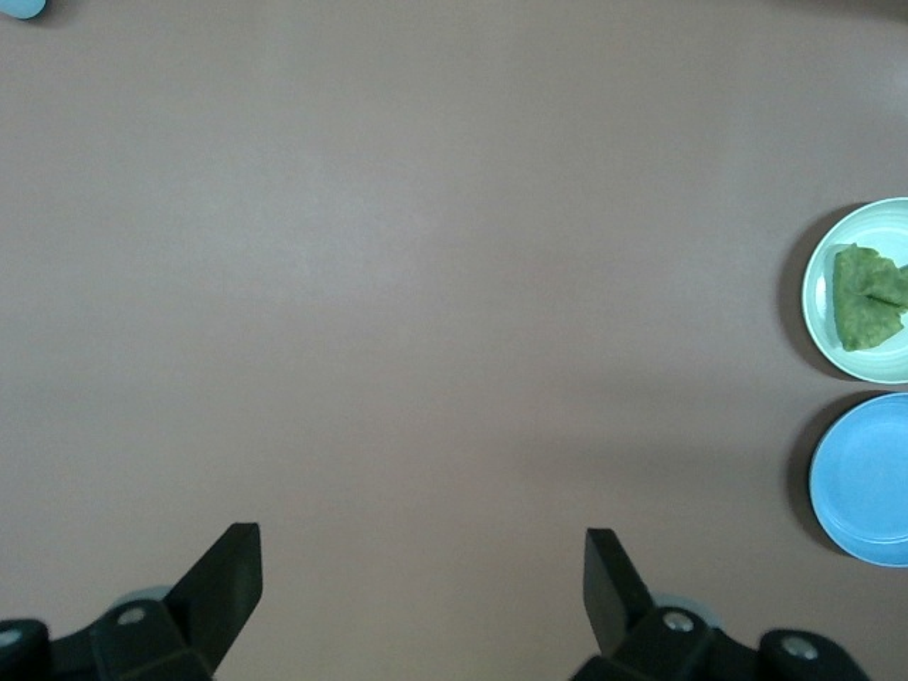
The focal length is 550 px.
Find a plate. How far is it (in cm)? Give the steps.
Pixel: (859, 468)
Opposite edges: (859, 406), (859, 558)
Size in the image = 558 − 406 = 152 px
Real size ≈ 17.5 cm
Depth = focal length × real size / size in the image = 550 × 17.5 / 152 = 63.3 cm
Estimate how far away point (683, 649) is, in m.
0.10
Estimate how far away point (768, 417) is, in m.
0.63
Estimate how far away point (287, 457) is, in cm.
64.7
